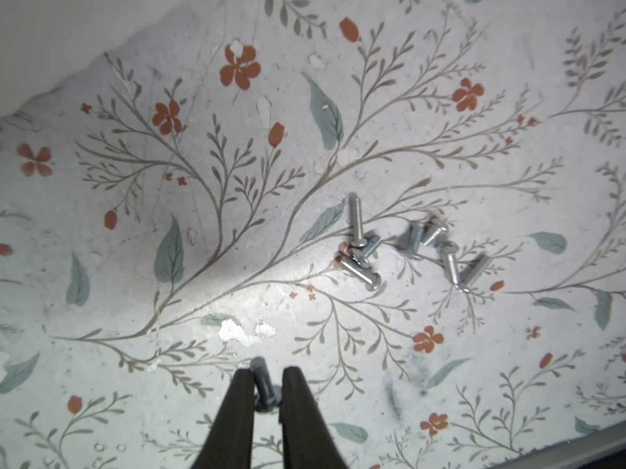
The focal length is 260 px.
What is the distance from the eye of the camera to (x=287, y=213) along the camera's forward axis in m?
0.12

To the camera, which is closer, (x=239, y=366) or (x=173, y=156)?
(x=173, y=156)

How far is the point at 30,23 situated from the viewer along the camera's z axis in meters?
0.08

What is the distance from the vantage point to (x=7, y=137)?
3.45 inches

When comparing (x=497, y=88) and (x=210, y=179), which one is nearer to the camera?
(x=210, y=179)

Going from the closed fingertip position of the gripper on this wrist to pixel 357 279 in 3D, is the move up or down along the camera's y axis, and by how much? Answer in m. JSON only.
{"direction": "up", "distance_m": 0.028}

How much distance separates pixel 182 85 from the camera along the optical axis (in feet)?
0.33

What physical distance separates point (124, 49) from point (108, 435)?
181 mm

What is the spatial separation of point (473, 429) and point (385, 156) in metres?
0.18

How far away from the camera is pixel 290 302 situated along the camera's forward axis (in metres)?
0.14

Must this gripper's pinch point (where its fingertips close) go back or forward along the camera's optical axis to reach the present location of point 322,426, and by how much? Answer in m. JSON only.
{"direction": "back", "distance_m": 0.029}

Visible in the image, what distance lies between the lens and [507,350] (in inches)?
7.07

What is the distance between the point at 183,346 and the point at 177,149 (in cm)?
9.2

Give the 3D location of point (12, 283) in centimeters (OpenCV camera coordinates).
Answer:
(-13.7, 2.1, 10.1)

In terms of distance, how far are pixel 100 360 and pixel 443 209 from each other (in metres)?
0.19

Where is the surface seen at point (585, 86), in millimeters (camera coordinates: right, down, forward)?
(125, -65, 142)

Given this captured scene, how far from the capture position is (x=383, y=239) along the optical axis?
0.14 meters

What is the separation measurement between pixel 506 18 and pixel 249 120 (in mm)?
118

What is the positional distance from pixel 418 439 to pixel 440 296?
0.325ft

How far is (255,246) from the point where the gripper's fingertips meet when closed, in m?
0.06

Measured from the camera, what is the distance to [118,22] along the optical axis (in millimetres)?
90

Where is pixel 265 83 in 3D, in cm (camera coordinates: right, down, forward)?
(-2.1, -5.9, 10.8)

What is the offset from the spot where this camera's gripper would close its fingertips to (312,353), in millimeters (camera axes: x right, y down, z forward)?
(13, 12, 53)

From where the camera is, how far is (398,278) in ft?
0.48

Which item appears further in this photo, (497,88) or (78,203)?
(497,88)
